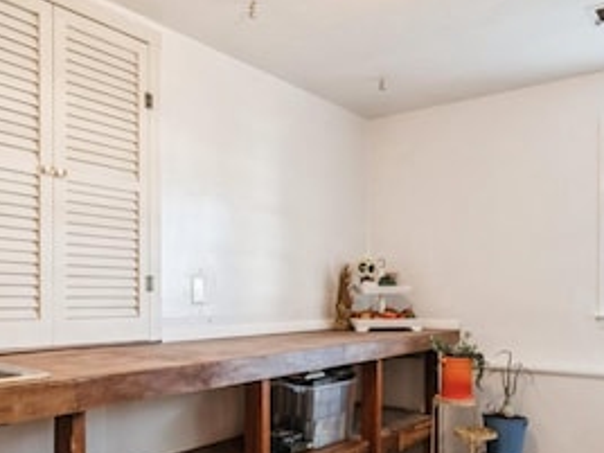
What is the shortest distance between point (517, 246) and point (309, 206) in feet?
4.14

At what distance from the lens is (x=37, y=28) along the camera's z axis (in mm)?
2304

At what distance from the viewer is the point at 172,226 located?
2.77 m

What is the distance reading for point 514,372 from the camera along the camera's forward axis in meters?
3.36

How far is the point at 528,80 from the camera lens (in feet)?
11.3

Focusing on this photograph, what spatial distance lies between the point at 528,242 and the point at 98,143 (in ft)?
7.92

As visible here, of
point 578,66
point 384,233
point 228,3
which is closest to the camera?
point 228,3

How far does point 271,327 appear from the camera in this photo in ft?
10.7

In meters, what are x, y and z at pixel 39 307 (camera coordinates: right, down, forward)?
(-0.99, 0.32, 2.19)

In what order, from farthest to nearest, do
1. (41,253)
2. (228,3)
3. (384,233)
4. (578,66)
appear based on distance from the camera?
(384,233)
(578,66)
(228,3)
(41,253)

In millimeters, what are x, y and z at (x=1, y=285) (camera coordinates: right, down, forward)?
(-1071, 220, 2083)

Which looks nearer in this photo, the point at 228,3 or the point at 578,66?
the point at 228,3

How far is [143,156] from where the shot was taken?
2643mm

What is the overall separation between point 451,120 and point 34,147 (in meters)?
2.53

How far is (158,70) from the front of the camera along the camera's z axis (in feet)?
9.08

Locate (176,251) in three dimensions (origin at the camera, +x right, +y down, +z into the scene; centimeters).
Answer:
(-59, 13, 278)

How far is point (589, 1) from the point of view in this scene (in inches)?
101

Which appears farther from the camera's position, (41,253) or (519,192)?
(519,192)

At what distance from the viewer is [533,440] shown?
10.6 feet

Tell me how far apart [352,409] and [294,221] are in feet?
3.77

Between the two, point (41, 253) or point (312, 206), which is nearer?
point (41, 253)

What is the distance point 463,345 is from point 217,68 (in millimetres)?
2069

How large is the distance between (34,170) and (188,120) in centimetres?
87
